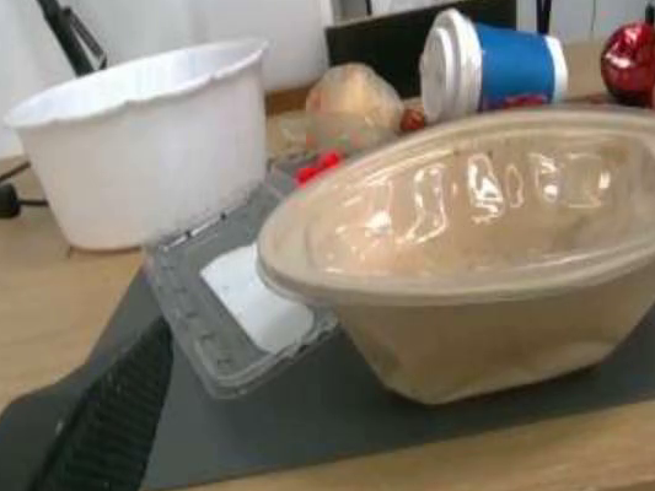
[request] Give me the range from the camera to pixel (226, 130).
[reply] 49.8 centimeters.
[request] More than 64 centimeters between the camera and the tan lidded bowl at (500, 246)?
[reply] No.
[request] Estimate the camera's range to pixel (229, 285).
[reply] 40.3 centimeters.
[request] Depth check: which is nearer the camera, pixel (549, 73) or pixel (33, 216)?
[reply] Pixel (549, 73).
